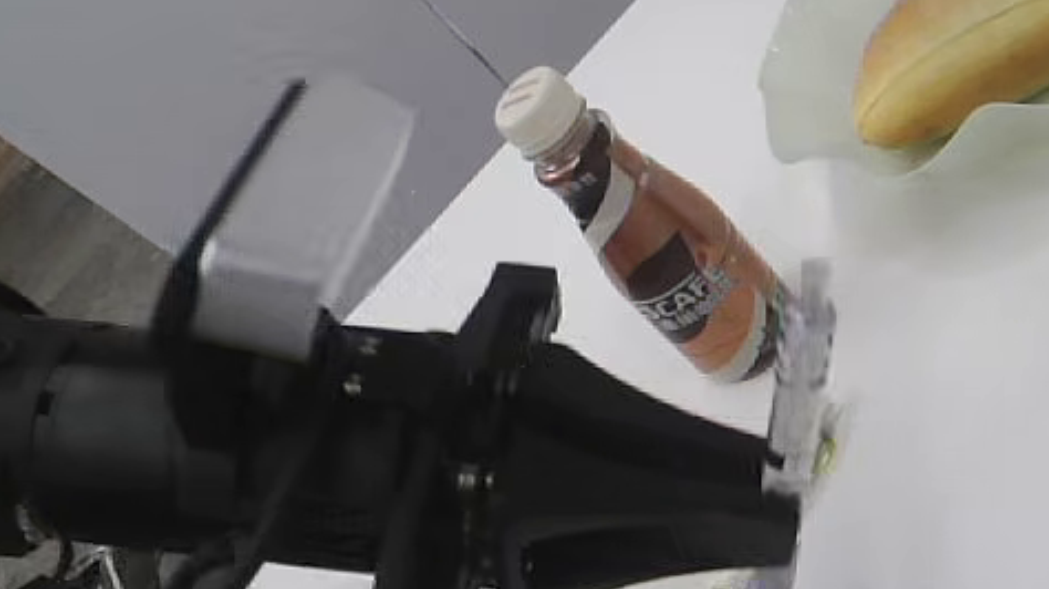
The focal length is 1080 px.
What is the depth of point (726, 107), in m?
0.649
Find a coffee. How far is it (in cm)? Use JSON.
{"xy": [662, 244], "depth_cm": 44.9}
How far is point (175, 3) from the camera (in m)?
1.103
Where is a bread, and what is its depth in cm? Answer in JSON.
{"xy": [988, 27], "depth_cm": 44.9}
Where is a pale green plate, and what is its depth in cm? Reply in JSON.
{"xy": [826, 78], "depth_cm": 54.0}
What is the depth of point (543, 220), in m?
0.716
